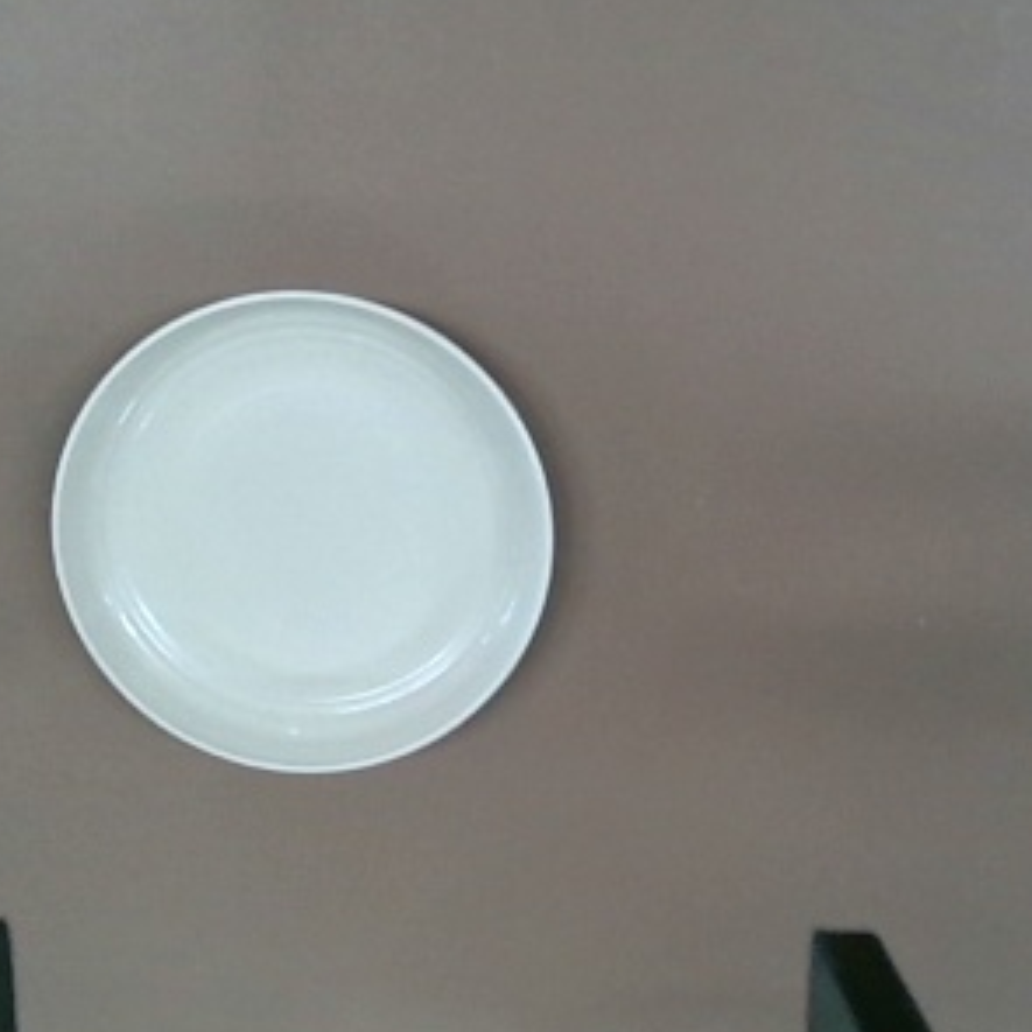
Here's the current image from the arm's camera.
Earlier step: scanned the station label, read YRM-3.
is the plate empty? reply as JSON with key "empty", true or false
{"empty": true}

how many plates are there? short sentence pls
There is one plate.

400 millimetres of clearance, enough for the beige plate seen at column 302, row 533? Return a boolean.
true

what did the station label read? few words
It read YRM-3.

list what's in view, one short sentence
A pale round plate on a plain grey-brown surface, with dark gripper fingers at the bottom edge.

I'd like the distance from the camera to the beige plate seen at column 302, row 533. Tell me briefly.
It's 560 millimetres away.

